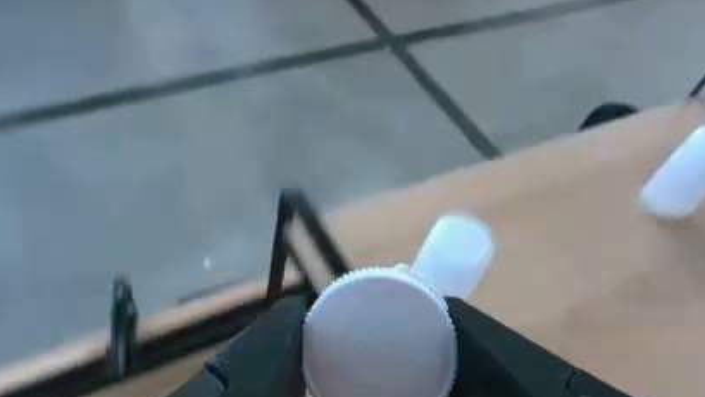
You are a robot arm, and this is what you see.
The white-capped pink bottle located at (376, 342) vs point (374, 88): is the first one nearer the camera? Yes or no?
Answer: Yes.
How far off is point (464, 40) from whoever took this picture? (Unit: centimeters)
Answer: 231.3cm.
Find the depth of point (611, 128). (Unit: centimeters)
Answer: 45.1cm.
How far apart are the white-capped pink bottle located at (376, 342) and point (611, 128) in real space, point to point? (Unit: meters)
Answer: 0.419m.
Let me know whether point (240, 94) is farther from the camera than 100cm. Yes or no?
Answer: Yes.
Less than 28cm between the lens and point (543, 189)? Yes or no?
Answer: No.
